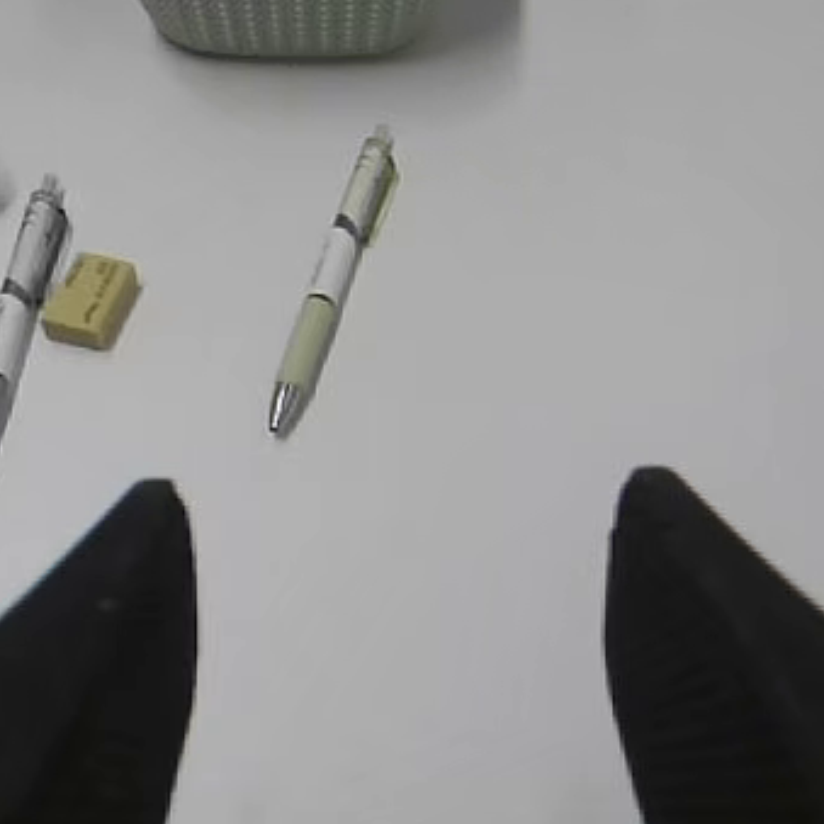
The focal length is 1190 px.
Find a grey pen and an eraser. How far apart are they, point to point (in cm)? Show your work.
Grey pen: pixel (40, 241), depth ≈ 42.4 cm
Eraser: pixel (88, 309), depth ≈ 40.4 cm
Difference across the image ≈ 3.3 cm
Depth difference = 42.4 − 40.4 = 2.0 cm
Total distance = √(difference across the image² + depth difference²) = √(3.3² + 2.0²) = 3.9 cm
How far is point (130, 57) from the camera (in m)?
0.497
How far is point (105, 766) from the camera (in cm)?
8.9
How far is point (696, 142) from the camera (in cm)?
48.0
